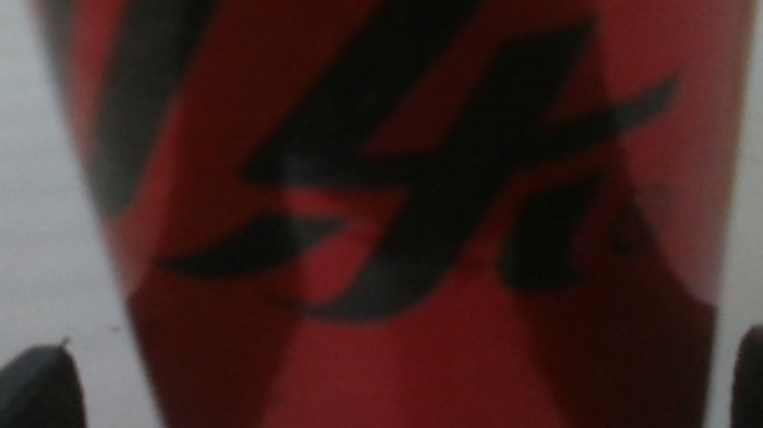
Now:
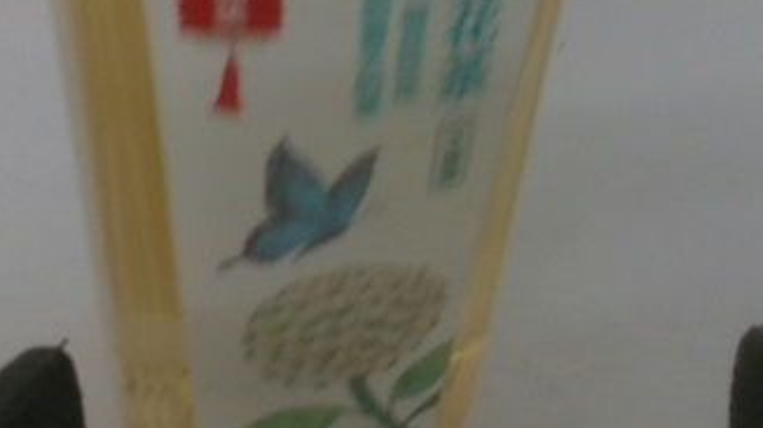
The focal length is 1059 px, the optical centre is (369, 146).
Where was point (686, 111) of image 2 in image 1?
out of view
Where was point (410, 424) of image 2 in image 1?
out of view
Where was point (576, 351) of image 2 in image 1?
out of view
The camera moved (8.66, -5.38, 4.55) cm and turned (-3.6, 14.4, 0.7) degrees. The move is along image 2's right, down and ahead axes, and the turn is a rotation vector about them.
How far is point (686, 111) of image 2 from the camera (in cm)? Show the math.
Match in image 1: out of view, so can't triangulate
Estimated depth: about 27.2 cm
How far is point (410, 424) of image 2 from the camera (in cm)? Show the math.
Match in image 1: out of view, so can't triangulate
Estimated depth: about 17.6 cm
